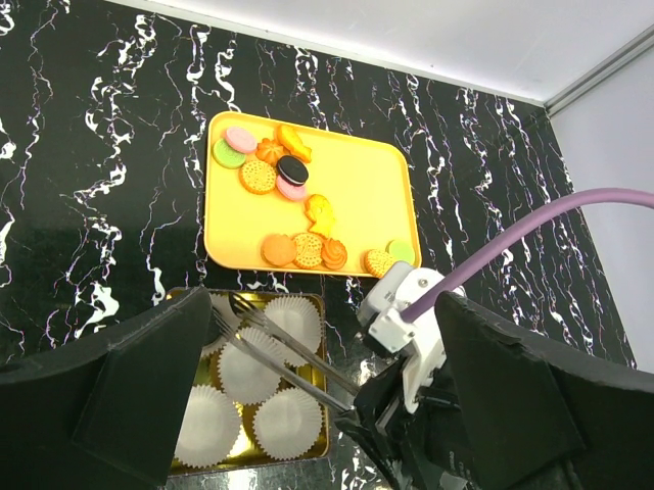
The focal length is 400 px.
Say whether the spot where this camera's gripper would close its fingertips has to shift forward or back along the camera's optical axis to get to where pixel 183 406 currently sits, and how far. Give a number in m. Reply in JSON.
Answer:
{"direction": "back", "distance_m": 0.025}

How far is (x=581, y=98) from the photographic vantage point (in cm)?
87.6

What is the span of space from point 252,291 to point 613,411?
44.1 centimetres

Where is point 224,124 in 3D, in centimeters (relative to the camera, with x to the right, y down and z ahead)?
(-14.1, -16.9, 53.7)

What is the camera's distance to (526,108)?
0.868 m

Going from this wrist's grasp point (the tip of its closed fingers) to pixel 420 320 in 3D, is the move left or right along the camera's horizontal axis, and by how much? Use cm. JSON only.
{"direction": "right", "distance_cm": 4.9}

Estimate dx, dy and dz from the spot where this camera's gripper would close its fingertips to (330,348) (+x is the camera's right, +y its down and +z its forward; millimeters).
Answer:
(4, 105, 345)

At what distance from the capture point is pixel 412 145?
67.7 cm

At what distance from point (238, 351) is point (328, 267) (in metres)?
0.166

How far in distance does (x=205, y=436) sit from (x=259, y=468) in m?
0.077

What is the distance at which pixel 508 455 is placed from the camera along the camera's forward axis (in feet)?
0.308

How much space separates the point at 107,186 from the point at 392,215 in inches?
15.01

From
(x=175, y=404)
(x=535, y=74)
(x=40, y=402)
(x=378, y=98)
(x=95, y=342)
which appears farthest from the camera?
(x=535, y=74)

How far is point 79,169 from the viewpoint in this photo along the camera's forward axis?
17.41 inches

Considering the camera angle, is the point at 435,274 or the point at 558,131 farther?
the point at 558,131

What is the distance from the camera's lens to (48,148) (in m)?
0.437

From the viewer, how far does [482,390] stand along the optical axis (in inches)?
4.31

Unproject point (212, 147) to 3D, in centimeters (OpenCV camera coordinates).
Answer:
(-15.1, -13.2, 51.6)

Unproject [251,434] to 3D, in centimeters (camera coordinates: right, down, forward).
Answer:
(-7.8, 18.9, 40.3)

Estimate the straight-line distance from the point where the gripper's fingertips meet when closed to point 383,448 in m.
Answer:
0.154

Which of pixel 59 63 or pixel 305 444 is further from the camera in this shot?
pixel 59 63

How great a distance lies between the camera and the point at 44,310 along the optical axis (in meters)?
0.385

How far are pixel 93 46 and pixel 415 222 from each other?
1.615 ft

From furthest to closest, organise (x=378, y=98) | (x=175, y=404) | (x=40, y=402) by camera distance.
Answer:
(x=378, y=98) > (x=175, y=404) > (x=40, y=402)

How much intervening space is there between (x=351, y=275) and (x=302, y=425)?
200 mm

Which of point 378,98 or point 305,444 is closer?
point 305,444

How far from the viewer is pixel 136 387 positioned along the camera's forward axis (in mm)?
94
